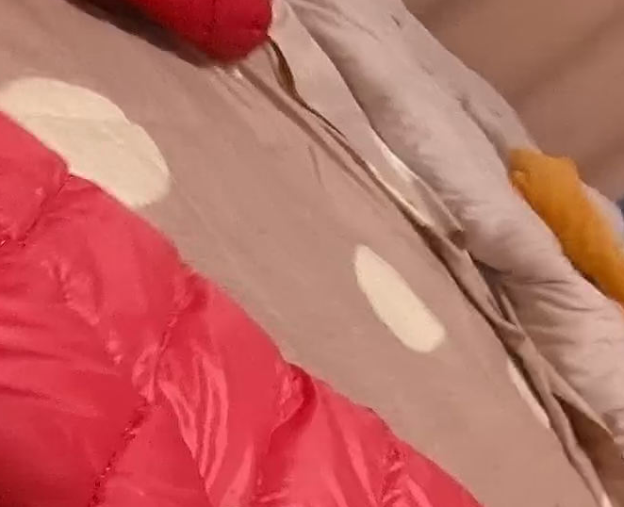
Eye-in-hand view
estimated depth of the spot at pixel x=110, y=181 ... 177 mm.
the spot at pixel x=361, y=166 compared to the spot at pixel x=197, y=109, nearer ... The spot at pixel x=197, y=109.
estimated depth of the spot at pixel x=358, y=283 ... 273 mm.
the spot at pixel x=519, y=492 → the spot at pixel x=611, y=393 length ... 204 mm.
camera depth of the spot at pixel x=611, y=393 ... 437 mm.
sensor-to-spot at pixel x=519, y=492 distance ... 289 mm.
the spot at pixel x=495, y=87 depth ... 1232 mm.
